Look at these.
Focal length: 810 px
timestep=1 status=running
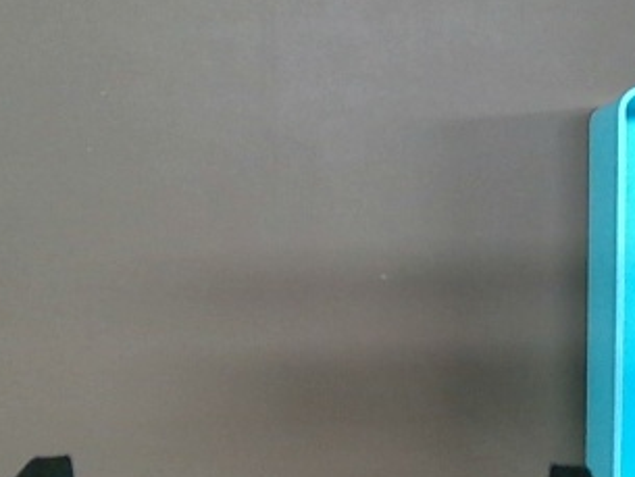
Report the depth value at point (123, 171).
58.7 cm
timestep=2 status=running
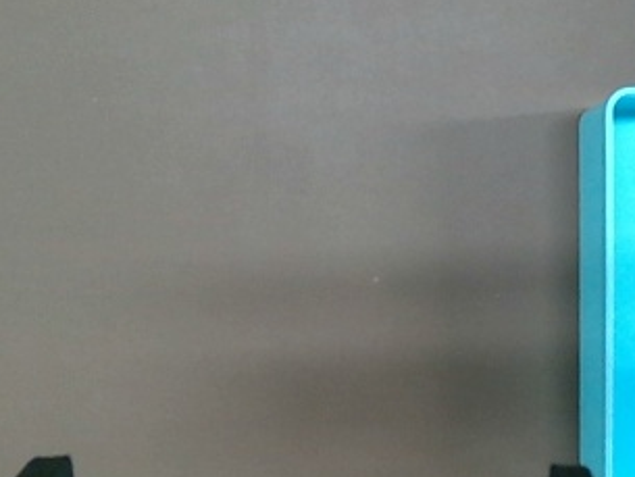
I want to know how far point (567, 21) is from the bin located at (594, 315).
20.7 cm
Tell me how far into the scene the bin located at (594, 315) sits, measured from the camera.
51.4 cm
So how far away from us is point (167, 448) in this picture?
61.4 cm
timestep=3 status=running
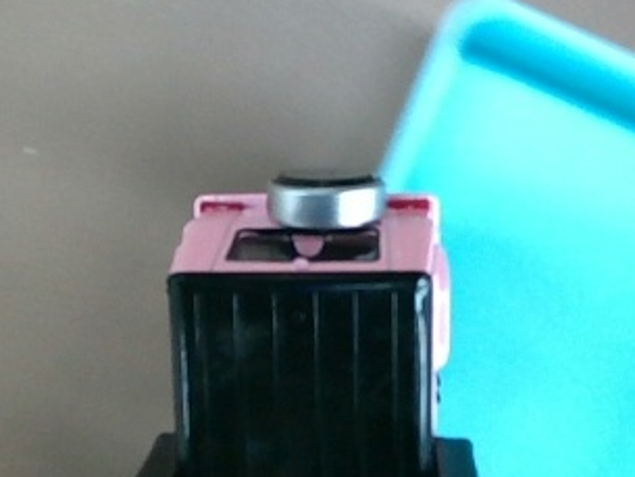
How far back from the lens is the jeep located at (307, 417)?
13.5 cm
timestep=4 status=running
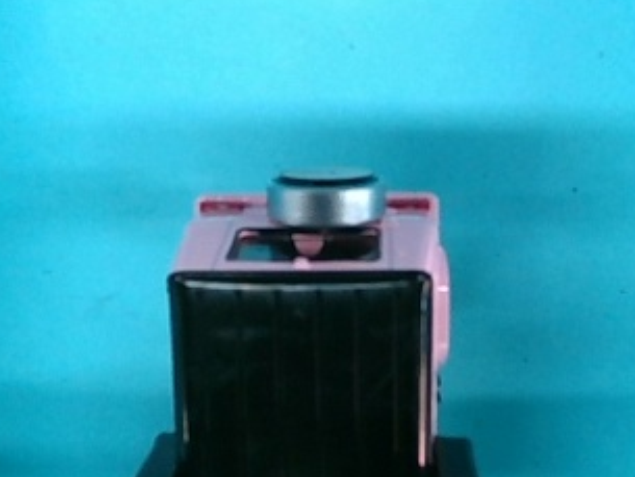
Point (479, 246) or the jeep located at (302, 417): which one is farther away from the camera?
point (479, 246)
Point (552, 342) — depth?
23.5 cm
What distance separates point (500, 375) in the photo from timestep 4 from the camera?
23.8 cm
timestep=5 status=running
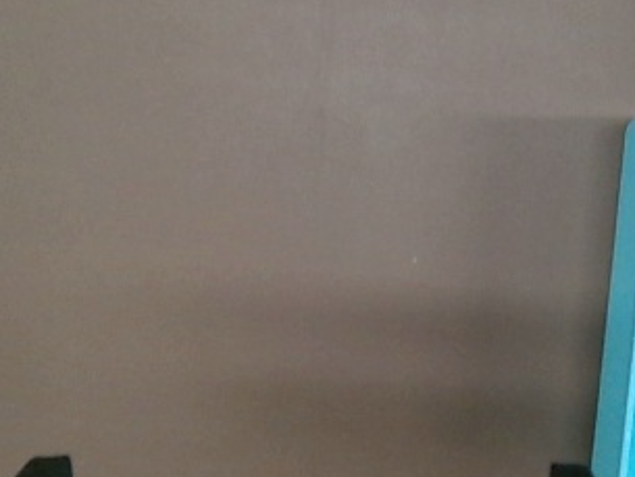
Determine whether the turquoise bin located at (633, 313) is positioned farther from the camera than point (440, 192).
no
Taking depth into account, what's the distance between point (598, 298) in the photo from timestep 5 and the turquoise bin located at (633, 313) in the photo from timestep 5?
8.8 cm
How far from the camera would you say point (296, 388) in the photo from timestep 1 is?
59.9 cm
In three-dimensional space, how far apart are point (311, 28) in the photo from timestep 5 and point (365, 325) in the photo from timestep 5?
22.8 cm
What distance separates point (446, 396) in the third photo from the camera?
38.5 cm
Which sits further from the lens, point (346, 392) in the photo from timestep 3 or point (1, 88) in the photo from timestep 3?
point (1, 88) in the photo from timestep 3
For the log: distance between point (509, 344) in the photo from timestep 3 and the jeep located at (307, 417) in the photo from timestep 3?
26.0 cm
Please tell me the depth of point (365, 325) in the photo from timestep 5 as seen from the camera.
61.7 cm
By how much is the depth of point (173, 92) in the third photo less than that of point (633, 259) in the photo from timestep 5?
16.6 cm
